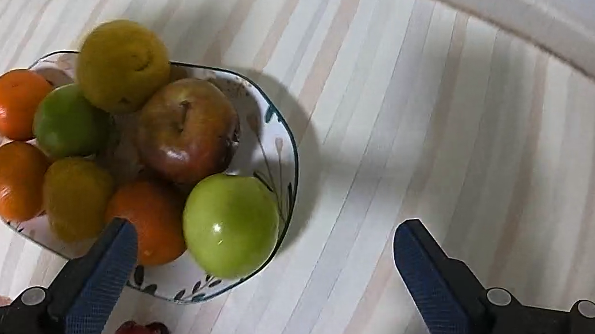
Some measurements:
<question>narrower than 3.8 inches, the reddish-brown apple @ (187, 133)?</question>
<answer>Yes.</answer>
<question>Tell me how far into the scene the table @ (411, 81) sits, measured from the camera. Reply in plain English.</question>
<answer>9.7 inches from the camera.</answer>
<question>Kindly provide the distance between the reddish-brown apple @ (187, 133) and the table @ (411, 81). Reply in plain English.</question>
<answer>Estimated: 6.5 inches.</answer>
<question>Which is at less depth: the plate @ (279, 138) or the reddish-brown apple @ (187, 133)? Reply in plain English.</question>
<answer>The nearer one is the reddish-brown apple.</answer>
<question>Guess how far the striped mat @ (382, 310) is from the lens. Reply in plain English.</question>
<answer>Around 8.1 inches.</answer>
